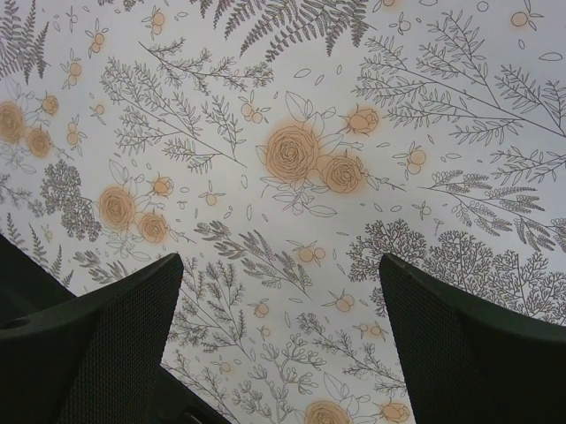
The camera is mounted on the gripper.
> Please compute the straight-line distance between the spot at <72, 42> and the spot at <250, 374>.
a) 19 centimeters
b) 33 centimeters
b
> Please compute the straight-line distance between the spot at <295, 179> and the spot at <171, 213>.
a) 11 centimeters
b) 7 centimeters
a
> Please compute the straight-line distance between the spot at <374, 303> and the spot at <301, 72>.
a) 3 centimeters
b) 10 centimeters
c) 18 centimeters
d) 5 centimeters
c
> For my depth test, please say which of the spot at <171, 213> and the spot at <301, 72> is the farther object.
a) the spot at <171, 213>
b) the spot at <301, 72>
a
> Is it the spot at <72, 42> or the spot at <374, 303> that's farther from the camera?
a) the spot at <374, 303>
b) the spot at <72, 42>
b
> Which is farther away in this picture, the spot at <476, 21> or the spot at <250, 374>?
a) the spot at <476, 21>
b) the spot at <250, 374>
b
> What's the range from the camera to the spot at <295, 179>?
a) 26 centimeters
b) 18 centimeters
a
